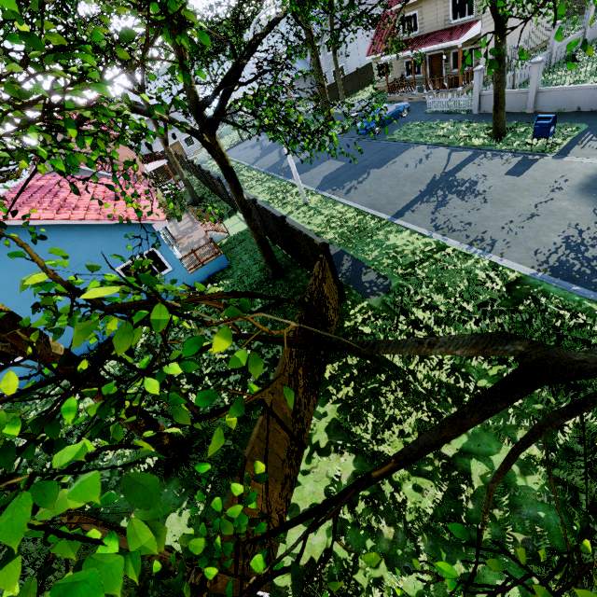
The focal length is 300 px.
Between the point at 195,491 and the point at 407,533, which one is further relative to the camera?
the point at 195,491

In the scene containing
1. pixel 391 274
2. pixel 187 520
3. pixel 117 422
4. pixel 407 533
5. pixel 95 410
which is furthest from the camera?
pixel 391 274

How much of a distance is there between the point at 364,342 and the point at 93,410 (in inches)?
64.3

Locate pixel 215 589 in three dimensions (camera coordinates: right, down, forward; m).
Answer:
(-1.25, 4.35, 4.46)

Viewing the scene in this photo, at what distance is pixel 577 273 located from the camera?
28.8ft

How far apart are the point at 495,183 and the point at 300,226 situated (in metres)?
9.36

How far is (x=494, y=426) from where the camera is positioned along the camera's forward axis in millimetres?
6562

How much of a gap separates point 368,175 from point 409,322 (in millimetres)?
12312

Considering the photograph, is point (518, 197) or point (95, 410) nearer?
point (95, 410)

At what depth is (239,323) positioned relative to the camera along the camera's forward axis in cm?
1212

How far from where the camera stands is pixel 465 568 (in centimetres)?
522

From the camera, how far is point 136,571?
0.91 m

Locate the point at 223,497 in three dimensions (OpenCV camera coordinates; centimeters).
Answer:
(-192, 510, 764)

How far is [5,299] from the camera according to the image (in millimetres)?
12234

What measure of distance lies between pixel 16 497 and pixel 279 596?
739 centimetres

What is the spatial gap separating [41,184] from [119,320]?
19.4 metres

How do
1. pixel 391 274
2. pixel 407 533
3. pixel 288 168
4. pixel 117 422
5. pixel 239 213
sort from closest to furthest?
pixel 117 422
pixel 407 533
pixel 391 274
pixel 239 213
pixel 288 168

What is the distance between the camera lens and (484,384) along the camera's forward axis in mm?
7340

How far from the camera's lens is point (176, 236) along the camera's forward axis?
65.2 ft

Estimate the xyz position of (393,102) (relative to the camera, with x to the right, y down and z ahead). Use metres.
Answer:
(8.68, -18.00, 27.36)

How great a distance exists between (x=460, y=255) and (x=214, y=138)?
31.4 feet

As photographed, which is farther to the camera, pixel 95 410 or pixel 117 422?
pixel 117 422

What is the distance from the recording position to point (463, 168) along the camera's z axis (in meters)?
15.2
